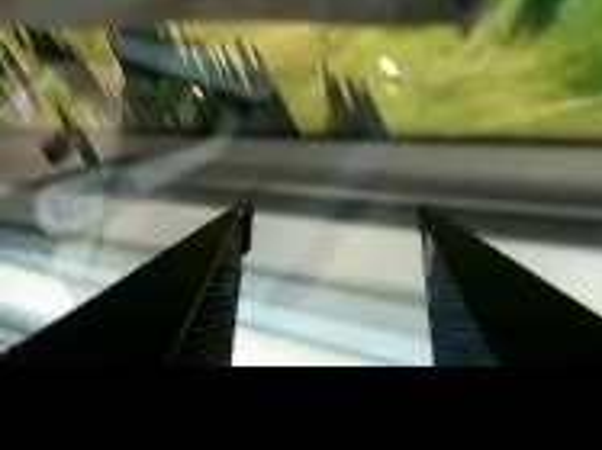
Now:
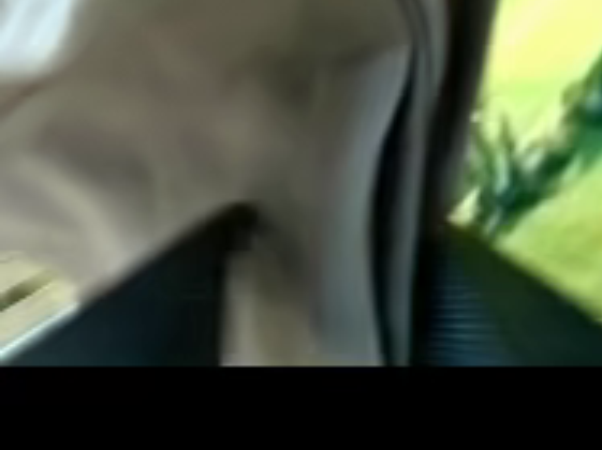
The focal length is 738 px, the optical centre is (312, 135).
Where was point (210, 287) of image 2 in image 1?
on the gripper
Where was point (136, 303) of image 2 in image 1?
on the gripper
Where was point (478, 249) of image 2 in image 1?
on the gripper
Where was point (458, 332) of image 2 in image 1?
on the gripper
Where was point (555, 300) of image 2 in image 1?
on the gripper
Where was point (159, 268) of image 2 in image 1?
on the gripper
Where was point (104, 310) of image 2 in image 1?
on the gripper
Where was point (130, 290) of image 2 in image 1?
on the gripper
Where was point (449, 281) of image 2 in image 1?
on the gripper
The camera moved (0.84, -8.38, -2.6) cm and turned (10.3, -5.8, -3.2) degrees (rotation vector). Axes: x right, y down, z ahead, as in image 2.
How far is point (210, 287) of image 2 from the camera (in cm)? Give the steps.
In image 1: it moves with the camera, so can't triangulate
Depth by eye: about 13.0 cm
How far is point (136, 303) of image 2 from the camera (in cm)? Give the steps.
In image 1: it moves with the camera, so can't triangulate
Depth by eye: about 11.5 cm
